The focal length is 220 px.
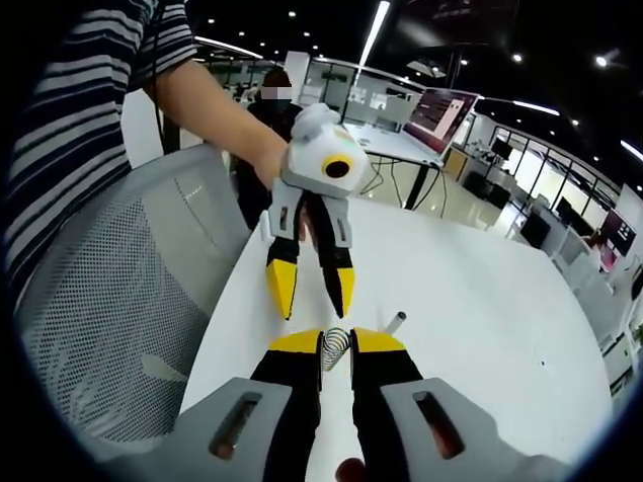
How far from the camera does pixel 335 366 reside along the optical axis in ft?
0.69

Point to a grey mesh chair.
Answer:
[130,303]

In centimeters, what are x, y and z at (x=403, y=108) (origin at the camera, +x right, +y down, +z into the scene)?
(193.5, -316.7, 416.7)

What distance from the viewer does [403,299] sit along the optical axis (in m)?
0.31

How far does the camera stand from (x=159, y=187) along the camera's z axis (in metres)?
0.20

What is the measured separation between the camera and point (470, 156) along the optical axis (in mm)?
3678

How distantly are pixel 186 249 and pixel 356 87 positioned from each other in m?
5.46

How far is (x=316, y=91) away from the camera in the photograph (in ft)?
14.08

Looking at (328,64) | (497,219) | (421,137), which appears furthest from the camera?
(328,64)

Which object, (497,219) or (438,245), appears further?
(497,219)

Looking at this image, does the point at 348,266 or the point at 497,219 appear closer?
the point at 348,266

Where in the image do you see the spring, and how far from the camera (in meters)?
(336, 347), 0.115 meters

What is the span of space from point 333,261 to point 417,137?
0.64m

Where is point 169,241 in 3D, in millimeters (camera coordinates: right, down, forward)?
(-187, 1, 216)

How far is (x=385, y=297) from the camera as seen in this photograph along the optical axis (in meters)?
0.31

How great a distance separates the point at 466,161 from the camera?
374.0 cm

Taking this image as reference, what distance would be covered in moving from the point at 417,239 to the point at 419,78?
5.87m

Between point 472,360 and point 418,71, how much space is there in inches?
239.75

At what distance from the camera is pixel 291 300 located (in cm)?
17.1
